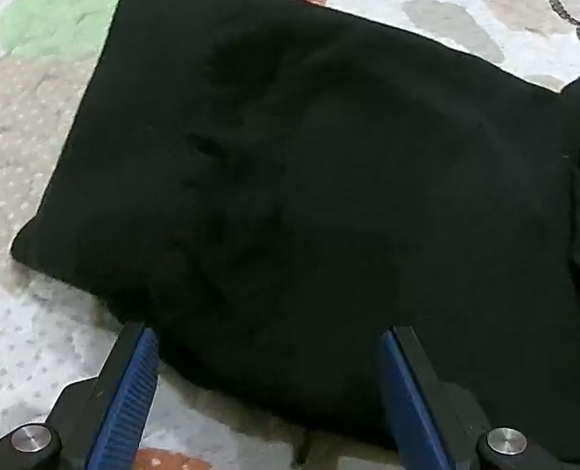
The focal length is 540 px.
The spot at (498, 99) vs the spot at (464, 190): how much deeper into the scene is the first? In metres, please. Number only. 0.041
The spot at (222, 3) vs the spot at (342, 383): how much deeper into the scene is the first? In metres, please. Number only. 0.033
Need the farther of the spot at (100, 241) and the spot at (302, 102) from the camera. spot at (302, 102)
What's the camera depth reading for the spot at (305, 146)? In metres, please. Number only. 0.180
What's the straight distance from the spot at (302, 102) over to the spot at (342, 383)? In metres, please. Number only. 0.096
Give me the direct distance from the spot at (498, 99) to the spot at (100, 241). In metres, please. Number only. 0.192
Report the point-to-point distance between the spot at (464, 190) and the spot at (222, 3). In metres, please. Number only. 0.113
